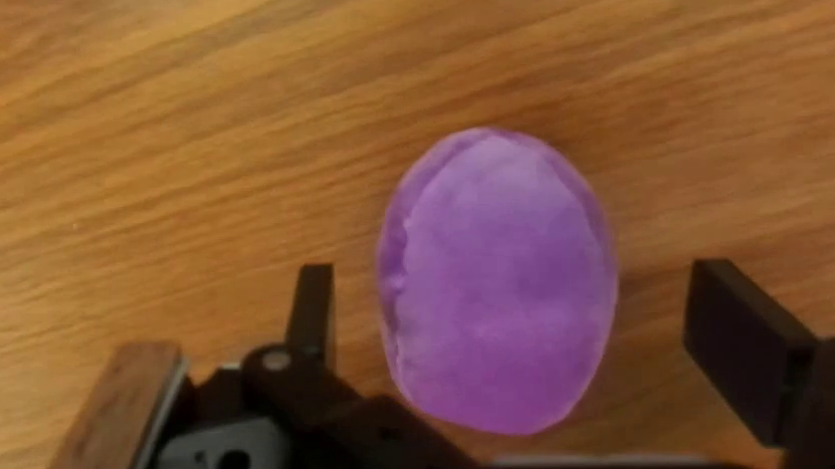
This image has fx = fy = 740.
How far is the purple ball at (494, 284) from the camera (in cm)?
16.6
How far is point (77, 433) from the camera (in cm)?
9.9
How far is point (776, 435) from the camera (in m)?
0.132
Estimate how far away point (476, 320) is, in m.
0.157
